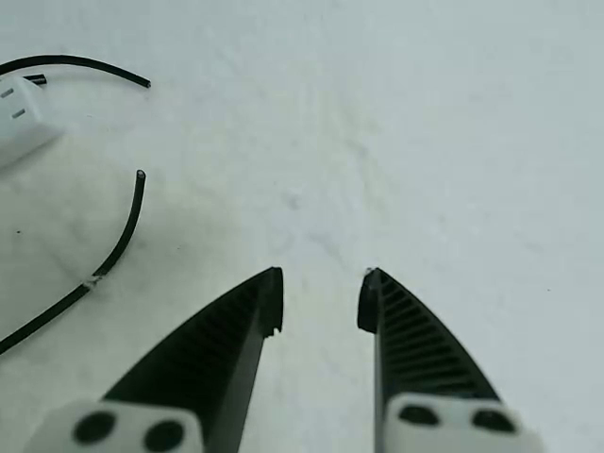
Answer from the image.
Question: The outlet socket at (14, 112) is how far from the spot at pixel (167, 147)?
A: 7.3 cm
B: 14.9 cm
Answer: A: 7.3 cm

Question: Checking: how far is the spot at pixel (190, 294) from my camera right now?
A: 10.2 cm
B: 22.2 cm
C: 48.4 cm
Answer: B: 22.2 cm

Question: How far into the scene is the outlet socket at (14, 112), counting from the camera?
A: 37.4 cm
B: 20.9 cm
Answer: B: 20.9 cm

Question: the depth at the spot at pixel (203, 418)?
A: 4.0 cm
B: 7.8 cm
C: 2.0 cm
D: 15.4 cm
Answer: B: 7.8 cm

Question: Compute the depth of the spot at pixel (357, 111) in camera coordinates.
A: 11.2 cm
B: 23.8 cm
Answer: B: 23.8 cm

